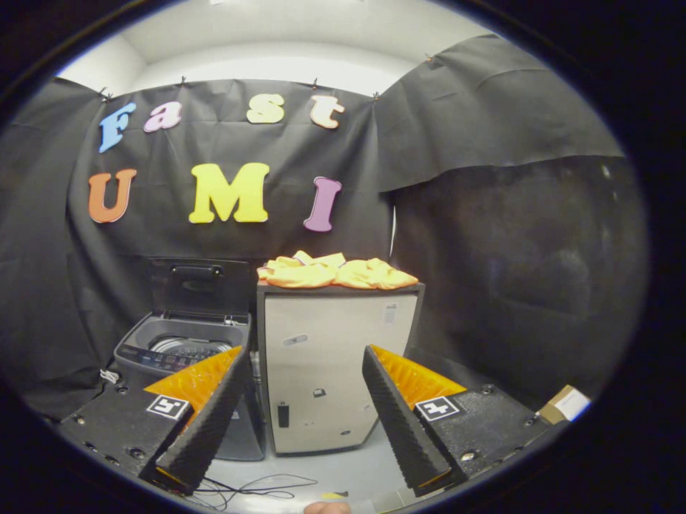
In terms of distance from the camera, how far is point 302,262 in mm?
613

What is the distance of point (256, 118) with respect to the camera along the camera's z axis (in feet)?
2.938

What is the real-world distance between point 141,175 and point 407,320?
50.72 inches

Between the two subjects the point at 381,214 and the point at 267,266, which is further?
the point at 381,214

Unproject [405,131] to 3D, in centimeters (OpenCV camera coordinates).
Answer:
(31.2, -65.7, 88.4)

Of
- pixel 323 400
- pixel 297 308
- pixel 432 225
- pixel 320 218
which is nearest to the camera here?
pixel 297 308

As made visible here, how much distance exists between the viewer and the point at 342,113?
105.5 centimetres

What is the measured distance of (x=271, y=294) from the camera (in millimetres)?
443

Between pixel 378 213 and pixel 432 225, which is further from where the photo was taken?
pixel 378 213

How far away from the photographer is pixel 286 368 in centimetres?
47.9

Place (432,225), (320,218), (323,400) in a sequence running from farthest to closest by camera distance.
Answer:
(320,218)
(432,225)
(323,400)

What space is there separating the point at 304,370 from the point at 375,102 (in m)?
1.550

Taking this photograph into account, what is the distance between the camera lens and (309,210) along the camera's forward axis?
1046 mm

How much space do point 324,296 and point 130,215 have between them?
3.433 ft

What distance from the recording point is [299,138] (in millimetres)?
988

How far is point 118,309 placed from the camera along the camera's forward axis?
748 mm

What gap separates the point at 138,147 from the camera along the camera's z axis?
2.166 ft

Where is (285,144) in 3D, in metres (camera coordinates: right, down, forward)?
(-0.258, -0.628, 0.964)

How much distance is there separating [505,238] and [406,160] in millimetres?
569

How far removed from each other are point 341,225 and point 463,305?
2.251 ft

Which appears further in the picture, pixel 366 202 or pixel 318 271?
pixel 366 202

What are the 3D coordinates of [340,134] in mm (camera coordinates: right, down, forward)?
(11, -742, 1056)

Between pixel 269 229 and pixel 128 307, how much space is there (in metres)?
0.925
